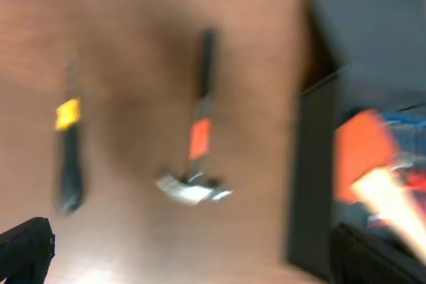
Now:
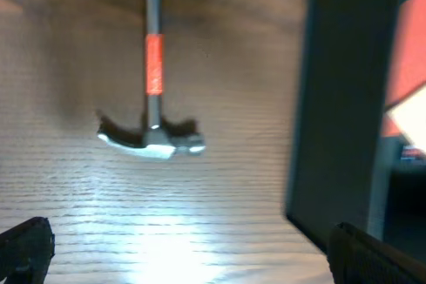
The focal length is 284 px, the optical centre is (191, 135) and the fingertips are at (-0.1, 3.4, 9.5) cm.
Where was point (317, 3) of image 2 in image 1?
[303, 113]
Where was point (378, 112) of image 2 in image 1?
[331, 184]
